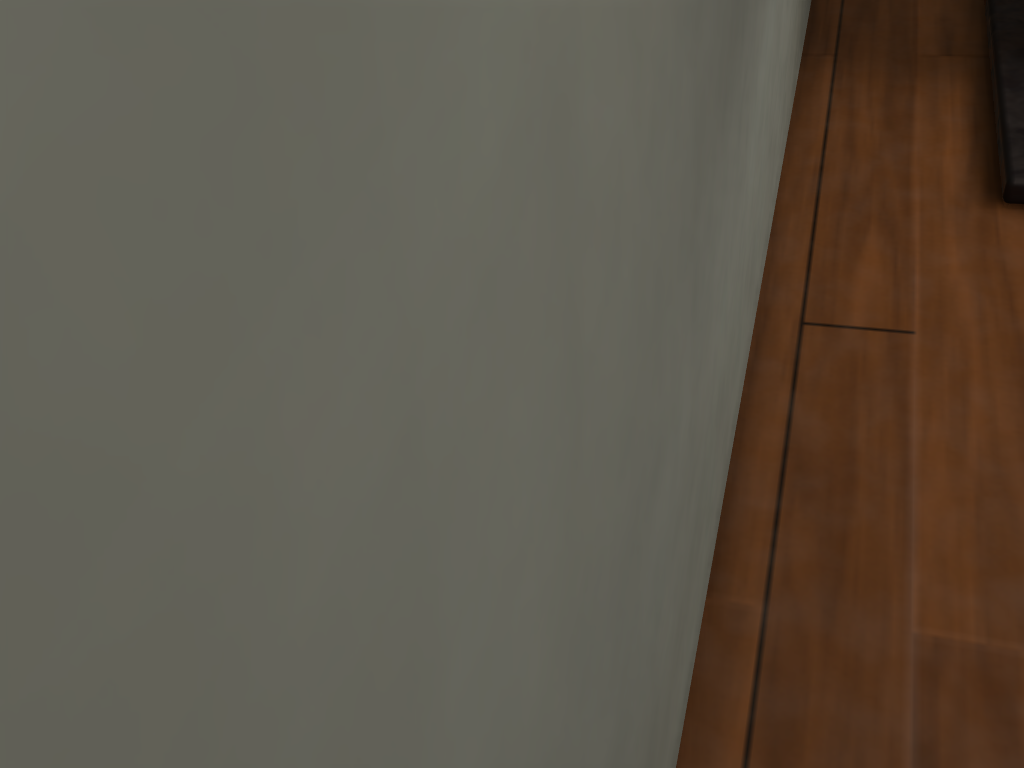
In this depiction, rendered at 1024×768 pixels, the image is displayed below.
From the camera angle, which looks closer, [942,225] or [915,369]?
[915,369]

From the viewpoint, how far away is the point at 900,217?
130.8cm

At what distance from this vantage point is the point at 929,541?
943 mm

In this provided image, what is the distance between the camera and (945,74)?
5.096 feet

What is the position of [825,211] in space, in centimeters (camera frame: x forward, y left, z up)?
(133.9, -43.1, 23.7)

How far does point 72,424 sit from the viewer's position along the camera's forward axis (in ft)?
0.334

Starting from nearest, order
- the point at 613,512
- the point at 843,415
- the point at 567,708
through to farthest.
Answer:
the point at 567,708 < the point at 613,512 < the point at 843,415

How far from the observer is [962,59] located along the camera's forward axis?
1.579 m

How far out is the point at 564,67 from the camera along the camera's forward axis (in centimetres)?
26.6

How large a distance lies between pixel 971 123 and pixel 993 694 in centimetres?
93.8

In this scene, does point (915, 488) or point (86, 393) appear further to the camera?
point (915, 488)

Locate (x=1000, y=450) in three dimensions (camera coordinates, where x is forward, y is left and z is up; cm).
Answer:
(100.9, -50.7, -6.9)

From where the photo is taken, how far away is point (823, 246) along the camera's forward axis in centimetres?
128.6

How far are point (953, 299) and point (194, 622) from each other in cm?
120.9

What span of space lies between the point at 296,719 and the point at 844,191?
134.9 cm

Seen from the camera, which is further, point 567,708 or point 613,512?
point 613,512

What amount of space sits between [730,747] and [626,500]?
0.483 m

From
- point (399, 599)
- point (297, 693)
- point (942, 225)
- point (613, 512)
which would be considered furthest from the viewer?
point (942, 225)

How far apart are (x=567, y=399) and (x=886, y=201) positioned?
1.169 meters

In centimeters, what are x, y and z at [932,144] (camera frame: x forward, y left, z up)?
(141.9, -61.3, 34.9)

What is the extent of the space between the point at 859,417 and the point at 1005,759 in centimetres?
38.7

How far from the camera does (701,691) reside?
0.864m

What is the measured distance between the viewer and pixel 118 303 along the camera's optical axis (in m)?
0.106
